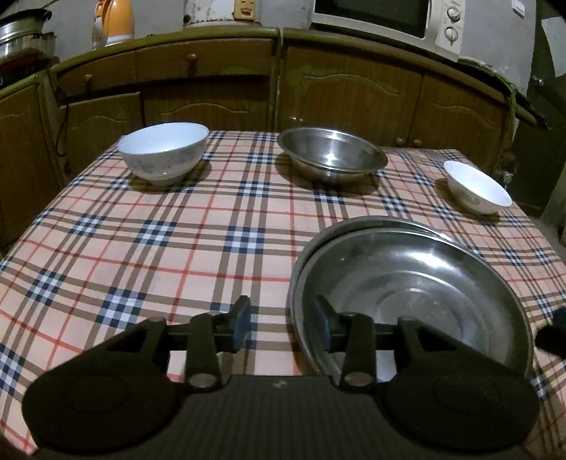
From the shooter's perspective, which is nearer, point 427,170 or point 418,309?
point 418,309

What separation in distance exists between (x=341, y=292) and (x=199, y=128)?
0.976 ft

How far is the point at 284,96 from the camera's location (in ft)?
1.980

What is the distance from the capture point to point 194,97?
23.86 inches

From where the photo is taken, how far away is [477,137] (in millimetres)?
608

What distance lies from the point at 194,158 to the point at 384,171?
321 millimetres

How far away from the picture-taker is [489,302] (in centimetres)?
17.6

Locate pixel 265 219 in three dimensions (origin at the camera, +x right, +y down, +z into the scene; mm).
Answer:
(-19, -25, 299)

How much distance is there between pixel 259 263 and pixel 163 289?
3.67 inches

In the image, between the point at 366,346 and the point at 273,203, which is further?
the point at 273,203

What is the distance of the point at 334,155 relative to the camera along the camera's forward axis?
0.420 meters

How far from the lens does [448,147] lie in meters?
0.645

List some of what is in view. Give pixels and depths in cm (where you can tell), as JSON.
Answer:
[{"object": "smaller white bowl", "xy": [476, 188]}, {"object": "steel bowl", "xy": [331, 156], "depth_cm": 42.1}, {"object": "checked tablecloth", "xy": [177, 241], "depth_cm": 26.1}]

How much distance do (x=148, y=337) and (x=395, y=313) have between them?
177 mm

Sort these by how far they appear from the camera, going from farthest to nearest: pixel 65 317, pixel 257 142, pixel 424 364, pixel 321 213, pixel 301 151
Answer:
pixel 257 142 → pixel 301 151 → pixel 321 213 → pixel 65 317 → pixel 424 364

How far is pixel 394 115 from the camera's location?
24.00 inches

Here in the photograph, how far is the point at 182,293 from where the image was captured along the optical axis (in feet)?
0.706

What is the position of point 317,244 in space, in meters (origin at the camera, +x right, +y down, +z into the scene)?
(0.028, 0.002, 0.205)
